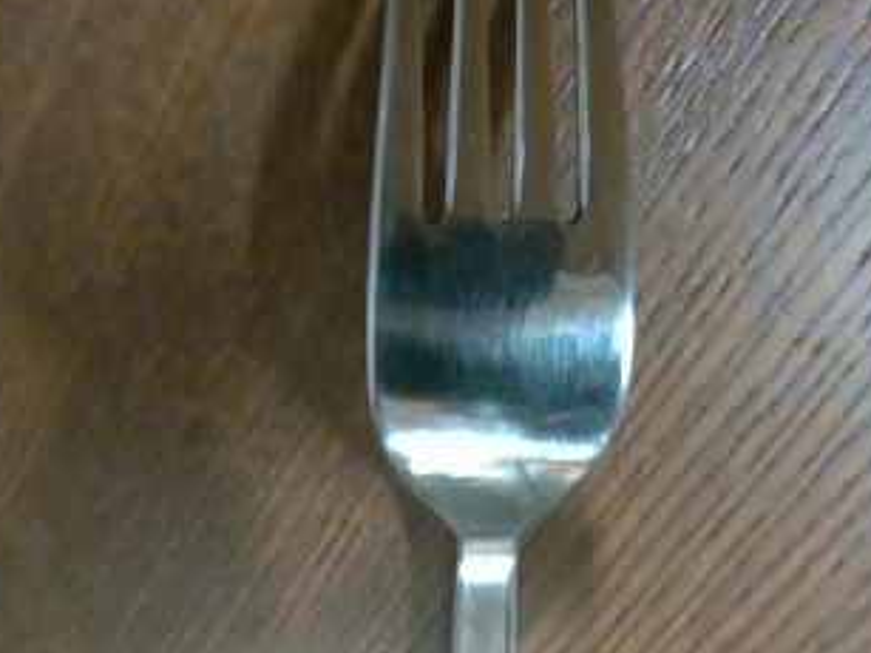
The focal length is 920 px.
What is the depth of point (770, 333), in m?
0.110
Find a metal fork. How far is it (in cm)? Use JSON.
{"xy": [497, 293], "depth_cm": 9.1}
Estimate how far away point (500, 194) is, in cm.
9.4
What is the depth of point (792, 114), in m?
0.100
